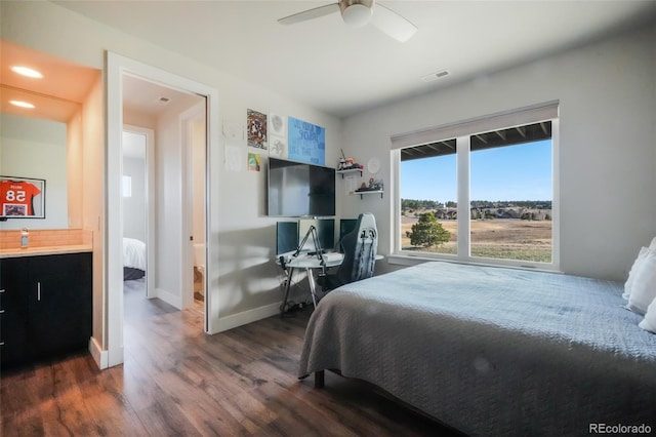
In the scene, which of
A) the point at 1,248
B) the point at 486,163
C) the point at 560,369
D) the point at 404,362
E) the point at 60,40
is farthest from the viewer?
the point at 486,163

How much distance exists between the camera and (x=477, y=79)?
2922 mm

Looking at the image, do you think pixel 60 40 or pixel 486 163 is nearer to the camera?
pixel 60 40

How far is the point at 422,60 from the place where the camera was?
2578 mm

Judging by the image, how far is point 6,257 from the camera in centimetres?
203

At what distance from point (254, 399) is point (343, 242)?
1474 mm

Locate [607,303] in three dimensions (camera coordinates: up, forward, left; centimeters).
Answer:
(-47, 158, -155)

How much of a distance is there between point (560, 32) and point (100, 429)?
3.96 meters

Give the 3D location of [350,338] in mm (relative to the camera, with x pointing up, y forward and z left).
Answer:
(-688, 1640, -127)

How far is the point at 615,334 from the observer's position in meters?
1.13

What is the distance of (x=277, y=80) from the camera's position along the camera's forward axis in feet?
9.86

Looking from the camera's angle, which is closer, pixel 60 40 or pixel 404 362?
pixel 404 362

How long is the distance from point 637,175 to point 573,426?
2193 millimetres

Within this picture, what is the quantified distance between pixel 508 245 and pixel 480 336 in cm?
210

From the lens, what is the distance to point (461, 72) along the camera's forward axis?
2.79m

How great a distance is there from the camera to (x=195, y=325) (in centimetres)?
295

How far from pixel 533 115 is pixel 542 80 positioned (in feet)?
0.97

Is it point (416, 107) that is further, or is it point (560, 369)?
point (416, 107)

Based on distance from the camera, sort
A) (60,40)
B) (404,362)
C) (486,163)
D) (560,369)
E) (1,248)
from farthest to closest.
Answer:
1. (486,163)
2. (1,248)
3. (60,40)
4. (404,362)
5. (560,369)

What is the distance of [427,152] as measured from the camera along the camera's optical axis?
3.49m

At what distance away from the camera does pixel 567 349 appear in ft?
3.48

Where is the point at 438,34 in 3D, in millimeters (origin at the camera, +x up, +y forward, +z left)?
(1433, 2217, -858)

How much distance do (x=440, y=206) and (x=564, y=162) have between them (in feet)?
3.97
